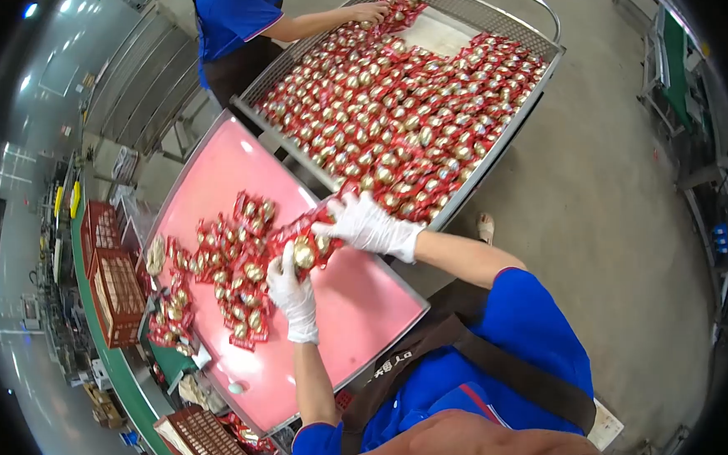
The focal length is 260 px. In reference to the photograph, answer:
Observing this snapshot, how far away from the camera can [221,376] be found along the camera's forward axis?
30.57 inches

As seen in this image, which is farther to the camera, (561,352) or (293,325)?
(293,325)

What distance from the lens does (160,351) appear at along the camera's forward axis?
3.010 feet

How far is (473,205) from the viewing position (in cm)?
131.4

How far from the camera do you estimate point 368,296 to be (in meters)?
0.65

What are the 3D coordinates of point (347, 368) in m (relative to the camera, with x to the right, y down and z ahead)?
(-0.047, 0.401, 0.651)

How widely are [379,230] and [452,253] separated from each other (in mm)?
127

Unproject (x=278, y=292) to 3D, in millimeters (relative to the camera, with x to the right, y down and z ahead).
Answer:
(-160, 122, 451)

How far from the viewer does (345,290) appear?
0.66 m

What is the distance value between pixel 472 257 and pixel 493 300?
0.08 meters

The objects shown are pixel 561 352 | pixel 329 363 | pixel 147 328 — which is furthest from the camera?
pixel 147 328

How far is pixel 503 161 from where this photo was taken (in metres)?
1.32

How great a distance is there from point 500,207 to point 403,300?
98.4 cm

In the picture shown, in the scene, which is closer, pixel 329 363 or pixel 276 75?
pixel 329 363

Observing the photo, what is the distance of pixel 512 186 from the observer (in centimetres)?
129.2

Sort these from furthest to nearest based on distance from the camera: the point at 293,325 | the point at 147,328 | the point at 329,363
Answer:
the point at 147,328 > the point at 329,363 > the point at 293,325

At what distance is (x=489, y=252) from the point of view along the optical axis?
36.4 centimetres

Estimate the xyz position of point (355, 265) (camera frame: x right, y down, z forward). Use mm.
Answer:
(-22, 99, 665)

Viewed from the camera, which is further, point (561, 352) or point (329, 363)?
point (329, 363)

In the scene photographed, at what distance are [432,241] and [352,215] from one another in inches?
5.56

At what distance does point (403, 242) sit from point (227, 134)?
2.776 ft

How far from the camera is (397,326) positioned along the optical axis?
2.069 feet

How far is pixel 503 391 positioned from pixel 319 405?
345 mm
